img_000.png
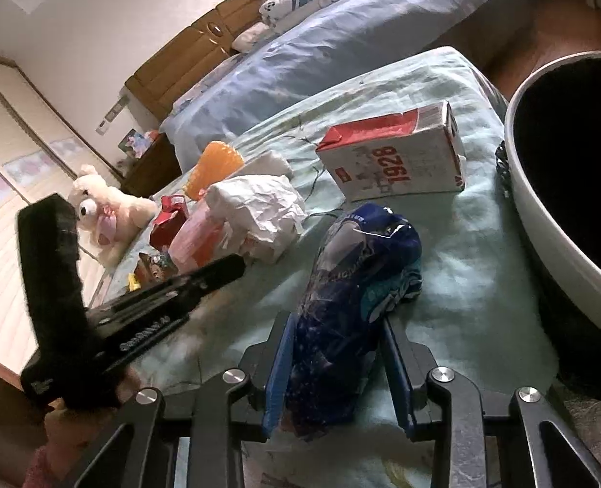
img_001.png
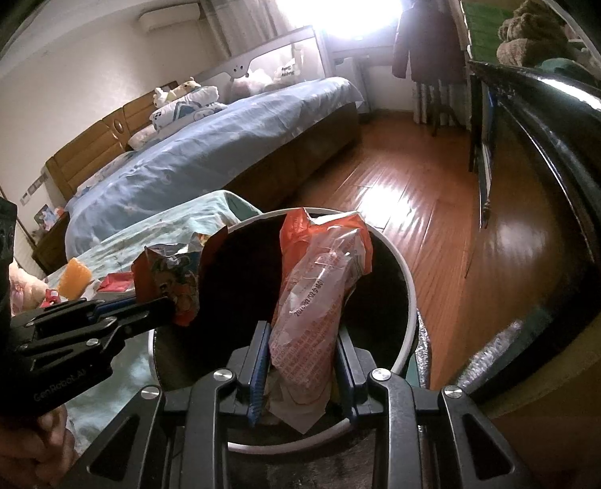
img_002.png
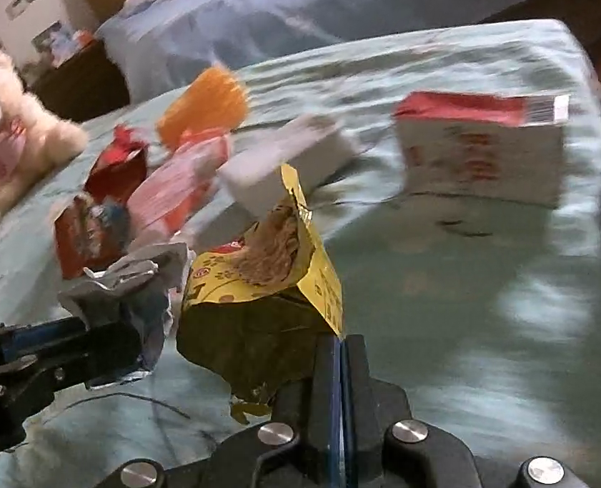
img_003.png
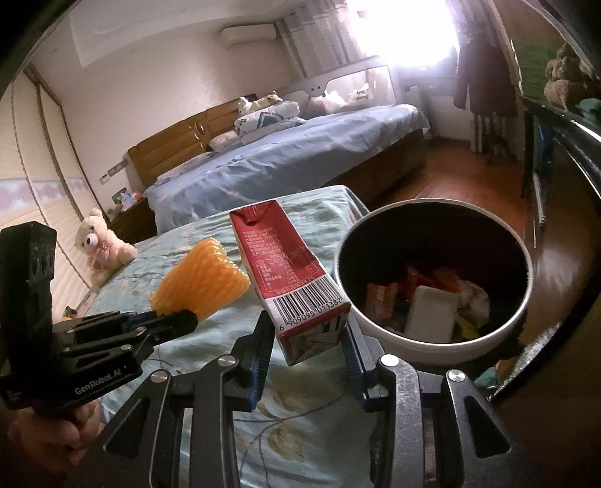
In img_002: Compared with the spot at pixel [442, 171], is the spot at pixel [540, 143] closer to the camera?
yes
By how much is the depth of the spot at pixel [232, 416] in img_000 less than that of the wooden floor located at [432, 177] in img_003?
1357 mm
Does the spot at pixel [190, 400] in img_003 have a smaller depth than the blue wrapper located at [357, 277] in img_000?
yes
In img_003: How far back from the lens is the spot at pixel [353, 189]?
1098 mm
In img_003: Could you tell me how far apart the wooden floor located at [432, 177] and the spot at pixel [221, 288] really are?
1712 mm
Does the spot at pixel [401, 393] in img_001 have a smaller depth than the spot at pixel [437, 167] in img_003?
yes
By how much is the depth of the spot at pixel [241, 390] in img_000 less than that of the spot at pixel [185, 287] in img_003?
78 mm
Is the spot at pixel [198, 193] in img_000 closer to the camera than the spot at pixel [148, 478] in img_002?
no
